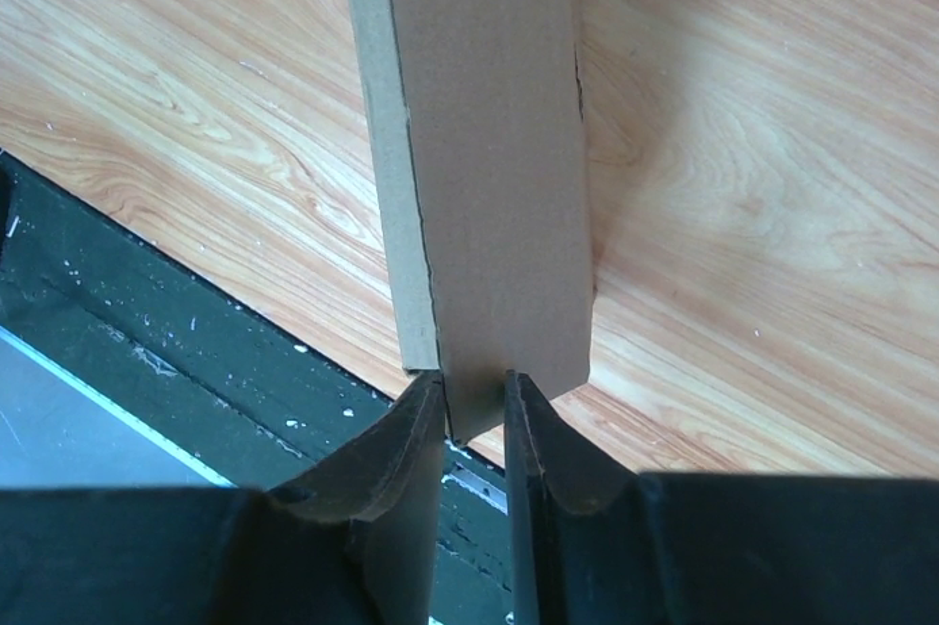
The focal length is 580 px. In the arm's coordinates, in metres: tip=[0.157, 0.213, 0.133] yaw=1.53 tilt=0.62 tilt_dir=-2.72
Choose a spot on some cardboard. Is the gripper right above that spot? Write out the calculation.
Cardboard: pixel (468, 57)
Going straight down, the gripper lands at: (450, 384)
Error right in the picture ≈ 0.001 m
Error up in the picture ≈ 0.079 m
Picture right, in the arm's axes = (cos(yaw), sin(yaw)) = (cos(1.53), sin(1.53)) = (0.041, 0.999)
Picture up, in the arm's axes = (-sin(yaw), cos(yaw)) = (-0.999, 0.041)
Move = error right × picture right + error up × picture up = 0.001 × (0.041, 0.999) + 0.079 × (-0.999, 0.041) = (-0.079, 0.004) m
Goal = tip + move = (0.157, 0.213) + (-0.079, 0.004) = (0.078, 0.217) m
Distance to move = √((-0.079)² + 0.004²) = 0.079 m
Lined up (within 0.02 m)? 0.079 ≥ 0.02, so no
